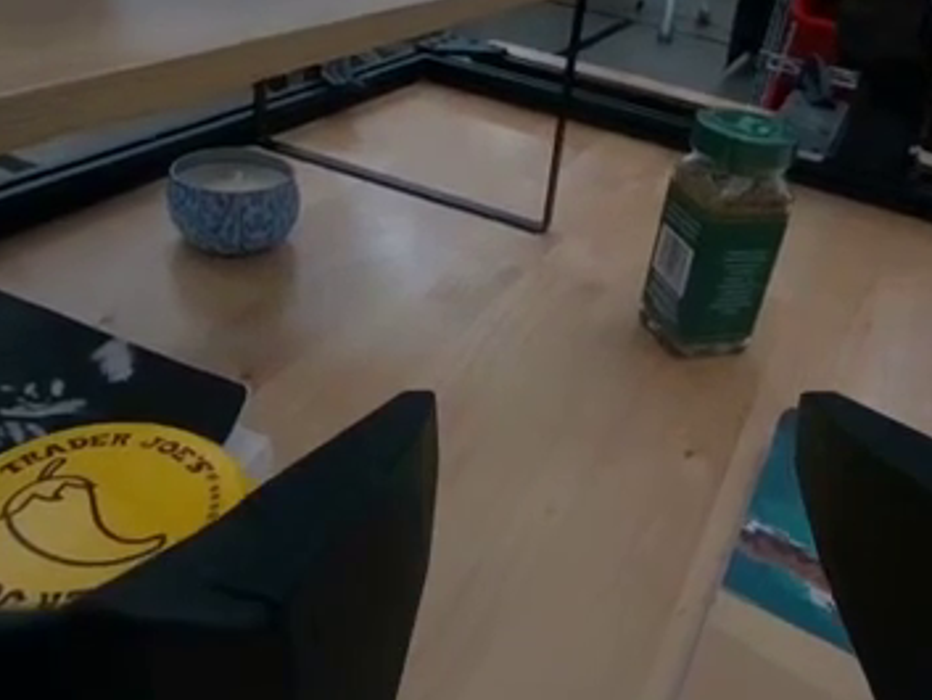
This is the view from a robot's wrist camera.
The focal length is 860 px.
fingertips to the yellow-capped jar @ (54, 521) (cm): 8
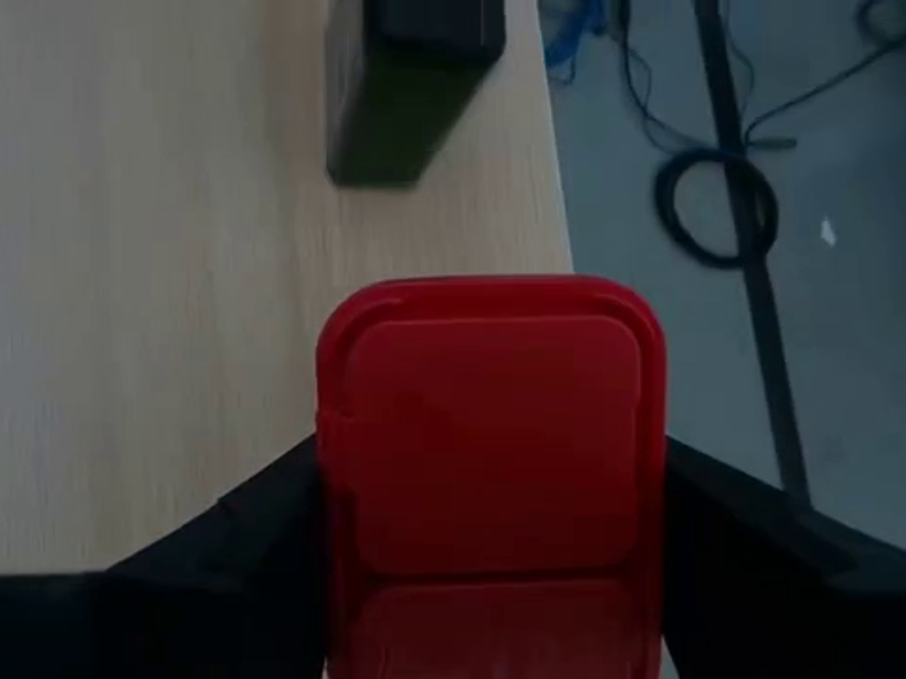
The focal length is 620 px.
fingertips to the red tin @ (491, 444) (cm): 3
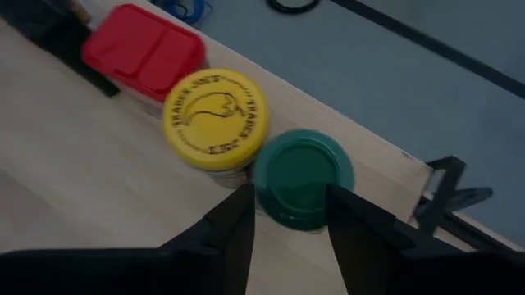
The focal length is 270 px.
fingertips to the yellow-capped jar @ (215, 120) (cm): 5
